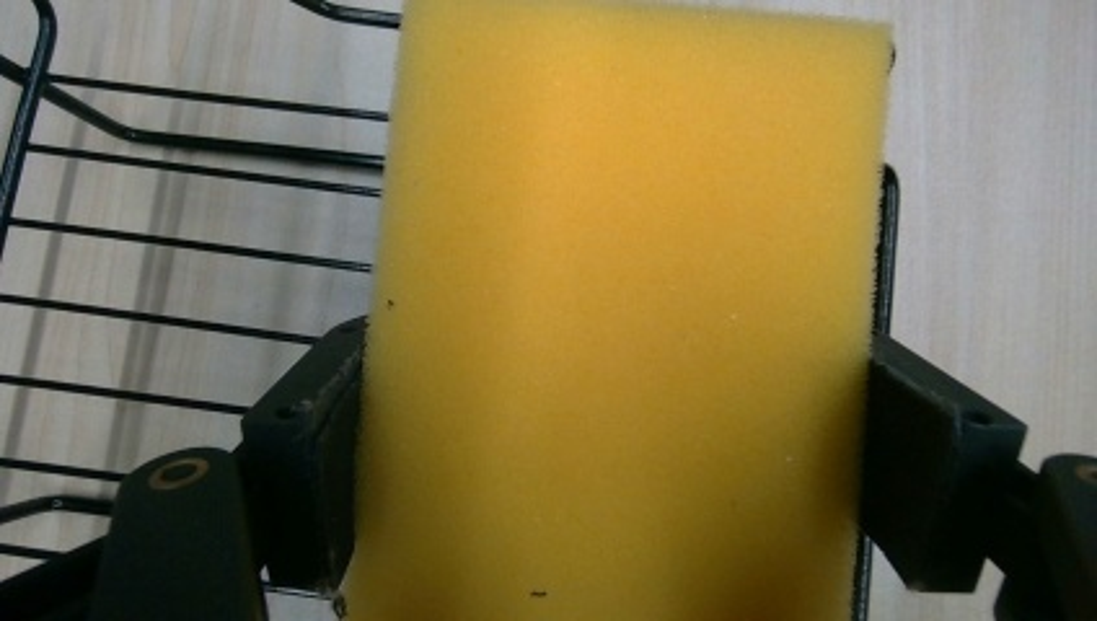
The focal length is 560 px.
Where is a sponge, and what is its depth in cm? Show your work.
Position in the image: (619, 337)
Opposite edges: (372, 302), (868, 336)
Apparent span = √((868 − 372)² + (336 − 302)²) = 497 px
Physical span ≈ 6.7 cm
Distance from the camera = focal length × physical span / apparent span = 560 × 6.7 / 497 = 7.5 cm
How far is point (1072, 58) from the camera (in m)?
0.167
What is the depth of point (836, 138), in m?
0.072
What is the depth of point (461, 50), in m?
0.069
